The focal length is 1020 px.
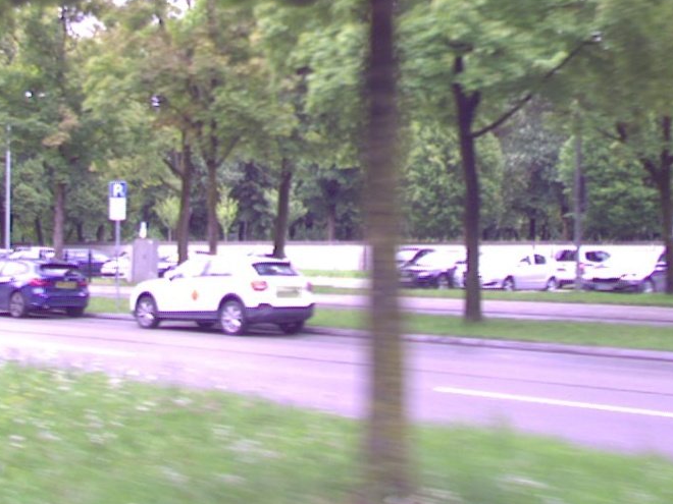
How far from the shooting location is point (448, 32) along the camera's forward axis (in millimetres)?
16027

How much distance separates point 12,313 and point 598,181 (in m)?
31.4

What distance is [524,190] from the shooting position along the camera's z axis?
75.6 m

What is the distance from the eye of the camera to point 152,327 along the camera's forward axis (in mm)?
20840

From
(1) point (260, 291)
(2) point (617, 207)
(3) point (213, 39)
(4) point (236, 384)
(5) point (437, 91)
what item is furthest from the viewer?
(2) point (617, 207)

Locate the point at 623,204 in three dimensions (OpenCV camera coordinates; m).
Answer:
(13.53, -2.19, 47.86)

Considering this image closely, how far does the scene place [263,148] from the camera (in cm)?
2996

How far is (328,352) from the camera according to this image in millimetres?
15877

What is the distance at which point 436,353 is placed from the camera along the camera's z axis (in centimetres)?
1684

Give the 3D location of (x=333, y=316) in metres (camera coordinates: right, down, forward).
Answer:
(-0.06, 1.40, 23.11)

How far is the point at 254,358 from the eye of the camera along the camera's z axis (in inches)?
575

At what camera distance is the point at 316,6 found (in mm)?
5954

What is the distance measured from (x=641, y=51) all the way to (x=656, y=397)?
29.6 feet

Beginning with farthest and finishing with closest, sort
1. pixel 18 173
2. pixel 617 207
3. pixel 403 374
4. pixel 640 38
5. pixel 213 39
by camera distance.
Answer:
pixel 18 173
pixel 617 207
pixel 213 39
pixel 640 38
pixel 403 374

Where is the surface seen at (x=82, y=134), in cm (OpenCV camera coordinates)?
(-710, -320, 2837)

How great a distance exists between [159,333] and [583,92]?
10136 millimetres

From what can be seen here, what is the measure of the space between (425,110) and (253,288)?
272 inches

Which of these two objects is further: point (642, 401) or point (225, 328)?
point (225, 328)

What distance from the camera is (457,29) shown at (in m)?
15.7

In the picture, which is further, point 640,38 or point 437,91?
point 640,38

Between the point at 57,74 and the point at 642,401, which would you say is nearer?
the point at 642,401

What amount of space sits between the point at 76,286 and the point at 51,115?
19.4ft

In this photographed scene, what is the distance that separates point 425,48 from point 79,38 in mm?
17006
